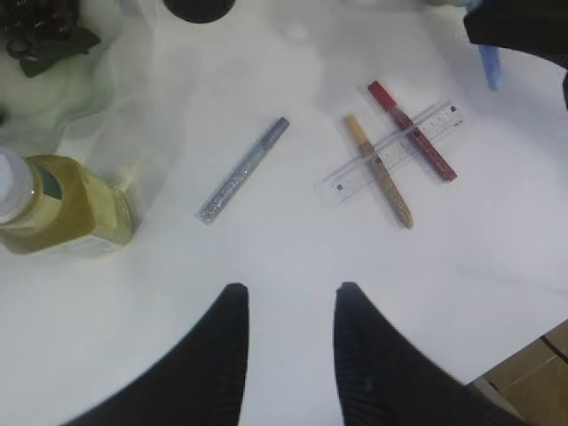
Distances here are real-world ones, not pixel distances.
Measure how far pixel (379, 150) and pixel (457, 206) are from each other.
Approx. 0.101 metres.
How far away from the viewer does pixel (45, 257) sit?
Approx. 0.399 metres.
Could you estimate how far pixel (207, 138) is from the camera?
Approx. 0.435 metres.
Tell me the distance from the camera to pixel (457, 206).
Approx. 0.455 metres.
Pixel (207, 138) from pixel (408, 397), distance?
Approx. 0.389 metres.
